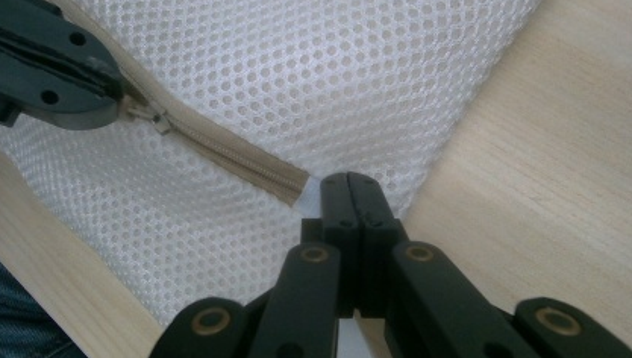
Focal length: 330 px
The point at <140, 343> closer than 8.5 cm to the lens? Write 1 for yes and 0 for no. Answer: 0
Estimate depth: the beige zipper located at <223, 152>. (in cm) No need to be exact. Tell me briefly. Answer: Around 10 cm.
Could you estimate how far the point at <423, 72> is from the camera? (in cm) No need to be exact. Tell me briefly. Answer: Roughly 11 cm from the viewpoint.
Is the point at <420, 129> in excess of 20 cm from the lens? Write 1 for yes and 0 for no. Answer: 0
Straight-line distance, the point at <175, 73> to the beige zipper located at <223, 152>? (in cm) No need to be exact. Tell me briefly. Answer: Straight line: 4 cm.
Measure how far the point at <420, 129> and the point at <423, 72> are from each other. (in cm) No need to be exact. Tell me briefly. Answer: It comes to 2 cm.
